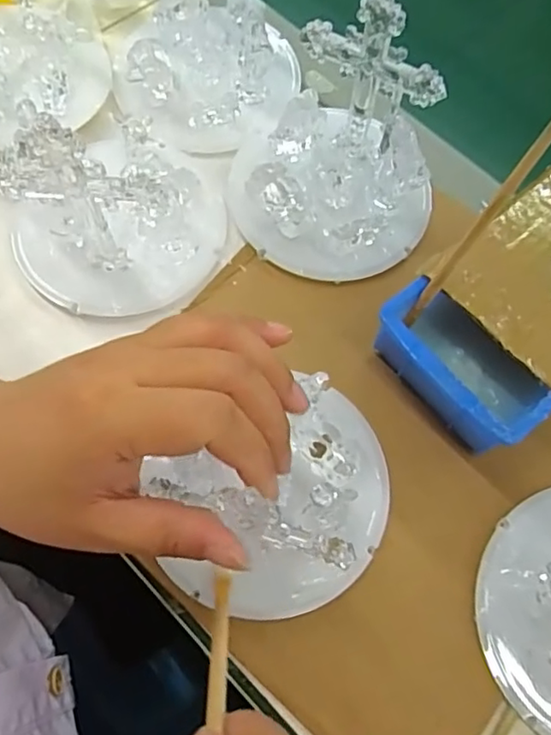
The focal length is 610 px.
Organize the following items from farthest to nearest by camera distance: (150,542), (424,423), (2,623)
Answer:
(424,423) → (2,623) → (150,542)

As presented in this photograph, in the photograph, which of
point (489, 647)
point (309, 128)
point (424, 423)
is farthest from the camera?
point (309, 128)

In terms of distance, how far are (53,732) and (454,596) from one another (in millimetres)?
200

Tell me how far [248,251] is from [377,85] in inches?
4.82

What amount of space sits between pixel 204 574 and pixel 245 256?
0.191m

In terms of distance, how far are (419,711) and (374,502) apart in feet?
0.328

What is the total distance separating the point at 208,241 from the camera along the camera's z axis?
38.6 cm

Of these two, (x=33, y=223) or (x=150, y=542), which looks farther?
(x=33, y=223)

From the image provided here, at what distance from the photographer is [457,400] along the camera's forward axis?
1.011 ft

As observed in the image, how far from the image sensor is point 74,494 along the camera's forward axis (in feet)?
0.673

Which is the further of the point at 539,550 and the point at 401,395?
the point at 401,395

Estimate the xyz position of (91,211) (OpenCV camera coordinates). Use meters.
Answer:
(-0.097, -0.082, 0.325)

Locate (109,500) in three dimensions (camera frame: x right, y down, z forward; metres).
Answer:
(-0.058, 0.046, 0.216)

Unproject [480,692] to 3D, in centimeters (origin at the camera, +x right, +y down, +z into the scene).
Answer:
(10.1, 16.0, 30.4)

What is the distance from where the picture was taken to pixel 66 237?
0.381 metres

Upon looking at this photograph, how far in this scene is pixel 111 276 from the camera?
0.376 meters

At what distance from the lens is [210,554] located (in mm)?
213

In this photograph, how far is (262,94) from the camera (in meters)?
0.426

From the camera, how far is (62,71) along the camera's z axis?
0.395m

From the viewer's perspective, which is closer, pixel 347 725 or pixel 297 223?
pixel 347 725

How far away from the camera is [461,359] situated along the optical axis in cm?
35.1

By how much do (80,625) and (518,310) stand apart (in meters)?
0.539

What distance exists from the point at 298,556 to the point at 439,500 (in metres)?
0.087
